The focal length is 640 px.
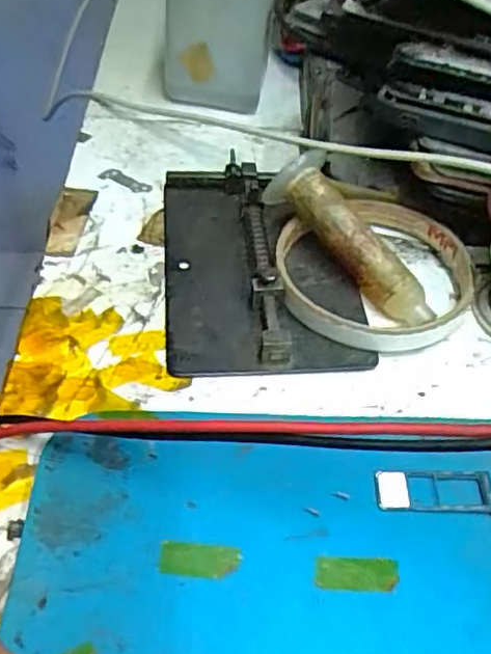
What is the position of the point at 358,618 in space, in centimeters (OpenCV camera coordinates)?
(3.2, 8.3, 17.6)

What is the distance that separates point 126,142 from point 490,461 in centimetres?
23.9

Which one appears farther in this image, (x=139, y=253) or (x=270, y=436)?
(x=139, y=253)

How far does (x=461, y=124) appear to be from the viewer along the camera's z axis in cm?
27.4

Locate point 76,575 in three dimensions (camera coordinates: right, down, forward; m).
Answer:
(-0.048, 0.071, 0.179)

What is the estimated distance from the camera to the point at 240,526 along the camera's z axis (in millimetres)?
192

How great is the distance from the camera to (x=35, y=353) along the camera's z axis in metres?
0.235

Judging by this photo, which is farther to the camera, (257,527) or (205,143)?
(205,143)

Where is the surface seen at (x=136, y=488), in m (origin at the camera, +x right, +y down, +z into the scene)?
(-0.034, 0.051, 0.198)

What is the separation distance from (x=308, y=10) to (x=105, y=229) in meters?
0.215

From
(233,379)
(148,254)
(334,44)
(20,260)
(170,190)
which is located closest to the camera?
(233,379)

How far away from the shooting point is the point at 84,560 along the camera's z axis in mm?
182

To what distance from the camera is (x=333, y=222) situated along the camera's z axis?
25.7 centimetres

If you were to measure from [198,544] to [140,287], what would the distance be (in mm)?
114

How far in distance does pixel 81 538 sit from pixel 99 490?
1.6cm

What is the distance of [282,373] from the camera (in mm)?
235

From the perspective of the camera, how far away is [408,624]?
0.580 ft

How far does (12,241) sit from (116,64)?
3.296ft

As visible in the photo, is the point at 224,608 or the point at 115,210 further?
the point at 115,210

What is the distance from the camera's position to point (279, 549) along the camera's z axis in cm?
18.8

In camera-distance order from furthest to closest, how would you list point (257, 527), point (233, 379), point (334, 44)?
1. point (334, 44)
2. point (233, 379)
3. point (257, 527)

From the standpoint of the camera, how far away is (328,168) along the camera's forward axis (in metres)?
0.283

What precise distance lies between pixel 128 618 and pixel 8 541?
0.043 m
